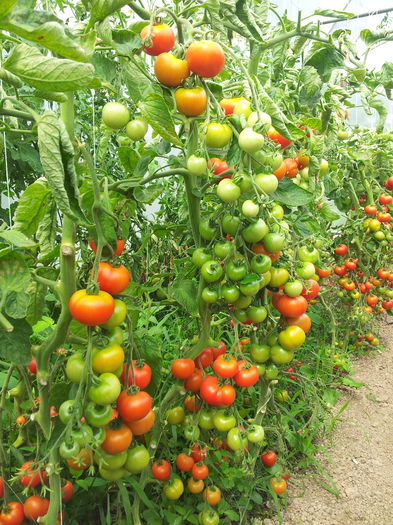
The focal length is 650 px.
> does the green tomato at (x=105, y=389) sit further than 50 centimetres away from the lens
Yes.
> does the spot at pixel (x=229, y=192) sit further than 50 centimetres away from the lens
Yes.
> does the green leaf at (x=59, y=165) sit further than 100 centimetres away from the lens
No.
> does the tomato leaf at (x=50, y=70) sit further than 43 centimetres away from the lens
Yes.
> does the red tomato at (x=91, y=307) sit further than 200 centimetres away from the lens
No.
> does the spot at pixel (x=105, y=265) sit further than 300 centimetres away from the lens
No.
